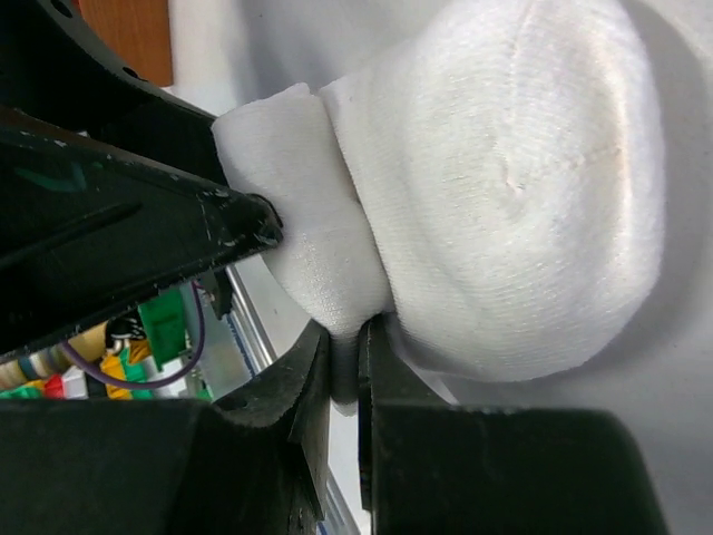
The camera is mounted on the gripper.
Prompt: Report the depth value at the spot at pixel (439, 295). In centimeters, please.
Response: 10.3 centimeters.

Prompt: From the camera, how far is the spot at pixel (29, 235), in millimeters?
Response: 112 millimeters.

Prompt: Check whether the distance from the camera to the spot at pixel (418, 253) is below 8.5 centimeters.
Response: No.

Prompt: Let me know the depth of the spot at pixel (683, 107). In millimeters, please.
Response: 63 millimeters.

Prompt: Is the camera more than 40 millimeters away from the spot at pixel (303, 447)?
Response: Yes.

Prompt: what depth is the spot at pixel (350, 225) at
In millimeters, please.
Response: 122 millimeters.

